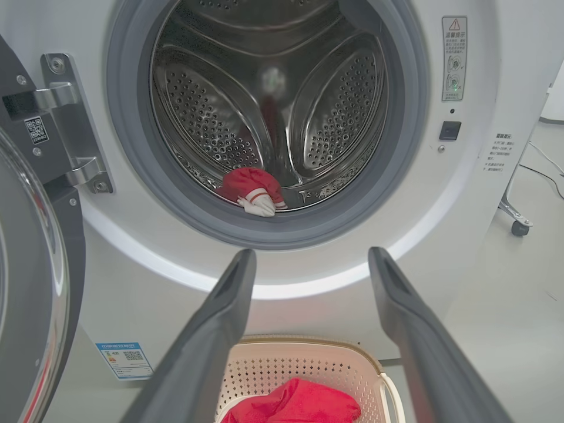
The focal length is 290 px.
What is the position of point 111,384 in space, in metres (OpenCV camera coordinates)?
(-0.284, 0.289, 0.479)

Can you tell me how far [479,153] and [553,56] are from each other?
0.11m

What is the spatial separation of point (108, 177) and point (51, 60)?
121 millimetres

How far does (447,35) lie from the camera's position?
0.27 m

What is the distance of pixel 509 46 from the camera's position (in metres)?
0.26

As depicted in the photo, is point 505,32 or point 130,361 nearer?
point 505,32

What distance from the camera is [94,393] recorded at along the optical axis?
45.7 centimetres

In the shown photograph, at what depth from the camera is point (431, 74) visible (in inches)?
11.45

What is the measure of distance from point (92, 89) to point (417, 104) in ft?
1.10

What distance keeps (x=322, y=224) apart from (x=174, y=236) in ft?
0.65

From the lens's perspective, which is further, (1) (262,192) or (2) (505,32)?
(1) (262,192)

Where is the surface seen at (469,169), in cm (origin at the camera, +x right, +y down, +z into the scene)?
(22.6, -5.1, 32.5)

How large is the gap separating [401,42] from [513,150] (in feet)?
0.61

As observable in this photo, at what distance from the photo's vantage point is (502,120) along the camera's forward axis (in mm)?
293

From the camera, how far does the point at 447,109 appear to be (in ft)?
1.00

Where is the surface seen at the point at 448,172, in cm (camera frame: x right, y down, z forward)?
(20.7, -4.9, 33.7)

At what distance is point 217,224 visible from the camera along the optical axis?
0.39 metres

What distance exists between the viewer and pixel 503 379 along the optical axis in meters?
0.56

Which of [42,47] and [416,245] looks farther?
[416,245]

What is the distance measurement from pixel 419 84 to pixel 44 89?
1.167 ft

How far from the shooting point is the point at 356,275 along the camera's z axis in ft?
1.38
